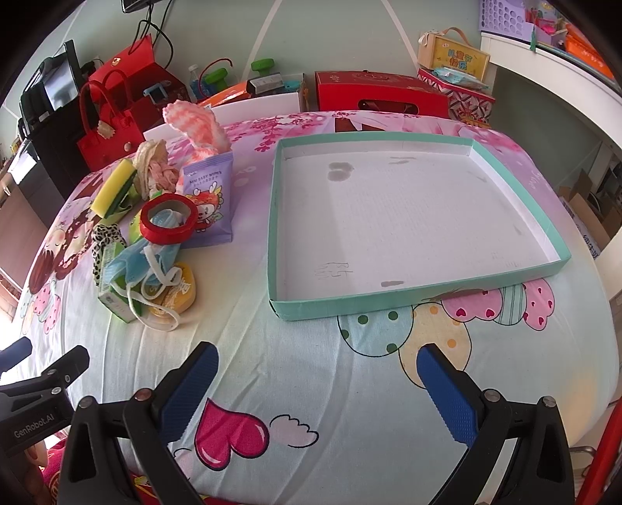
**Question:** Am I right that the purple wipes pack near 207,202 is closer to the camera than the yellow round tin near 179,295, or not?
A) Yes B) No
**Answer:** B)

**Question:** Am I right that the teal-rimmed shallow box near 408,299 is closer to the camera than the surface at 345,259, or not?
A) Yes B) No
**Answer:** A)

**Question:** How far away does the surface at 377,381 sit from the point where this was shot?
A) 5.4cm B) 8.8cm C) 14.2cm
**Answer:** C)

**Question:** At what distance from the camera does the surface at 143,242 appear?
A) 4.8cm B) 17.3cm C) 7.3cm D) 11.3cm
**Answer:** B)

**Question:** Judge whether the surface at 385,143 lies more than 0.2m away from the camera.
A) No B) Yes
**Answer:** B)

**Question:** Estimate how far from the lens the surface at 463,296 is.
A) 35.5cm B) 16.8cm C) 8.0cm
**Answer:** B)

